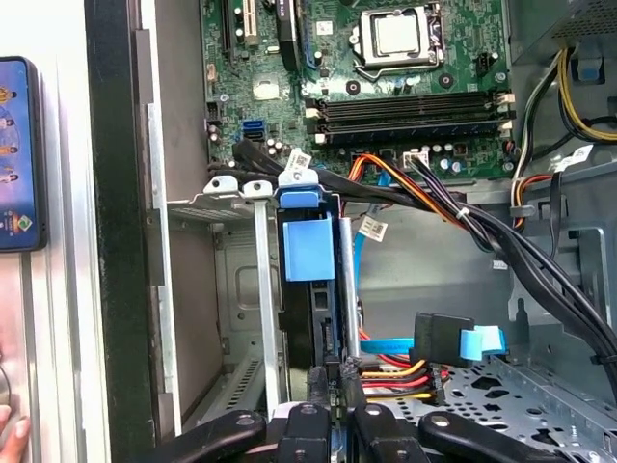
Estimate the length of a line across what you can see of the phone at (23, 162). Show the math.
Real size ≈ 16.4 cm
Edge pixels: (23, 58), (23, 251)
Apparent size = 251 − 58 = 193 px
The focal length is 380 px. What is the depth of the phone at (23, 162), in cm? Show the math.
Distance = focal length × real size ÷ apparent size = 380 × 16.4 ÷ 193 = 32.3 cm
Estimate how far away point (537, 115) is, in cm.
30.6
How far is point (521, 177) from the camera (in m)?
0.290
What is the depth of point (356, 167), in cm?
27.0
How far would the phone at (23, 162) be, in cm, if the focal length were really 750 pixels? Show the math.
Distance = focal length × real size ÷ apparent size = 750 × 16.4 ÷ 193 = 63.7 cm
